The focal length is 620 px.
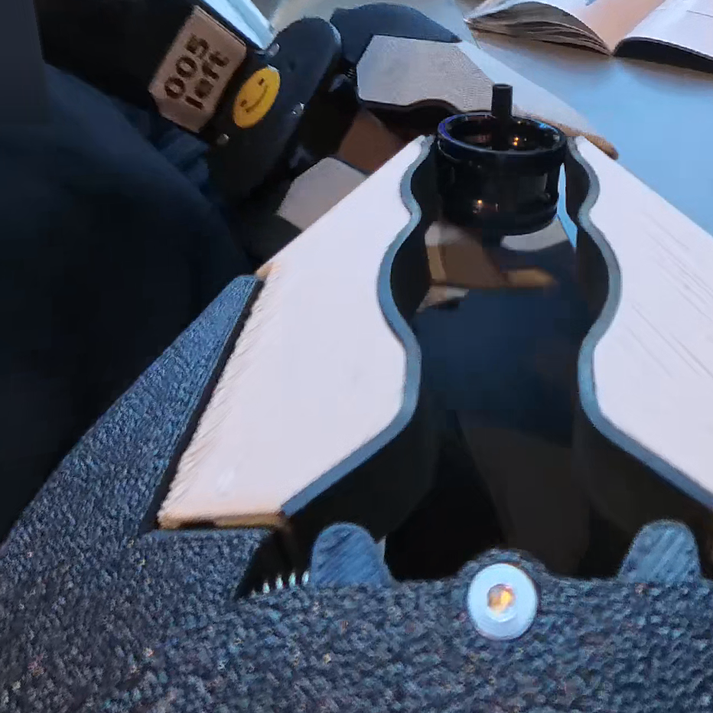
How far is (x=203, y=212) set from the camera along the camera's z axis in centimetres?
29.8

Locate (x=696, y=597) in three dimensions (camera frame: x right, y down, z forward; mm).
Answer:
(29, 20, 53)

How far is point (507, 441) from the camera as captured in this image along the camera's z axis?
188mm

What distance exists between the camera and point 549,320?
0.202 metres

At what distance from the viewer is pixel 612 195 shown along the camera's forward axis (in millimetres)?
102

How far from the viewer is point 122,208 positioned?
24.8 cm

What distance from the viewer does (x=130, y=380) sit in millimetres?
237

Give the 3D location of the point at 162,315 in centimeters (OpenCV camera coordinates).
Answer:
(-6.7, -1.9, 25.1)

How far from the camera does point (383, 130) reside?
0.218 m

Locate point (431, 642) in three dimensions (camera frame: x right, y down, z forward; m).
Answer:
(0.007, 0.022, 0.056)

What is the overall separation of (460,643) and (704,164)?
0.650 ft

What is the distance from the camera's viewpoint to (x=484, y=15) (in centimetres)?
36.3

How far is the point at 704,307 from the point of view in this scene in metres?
0.079
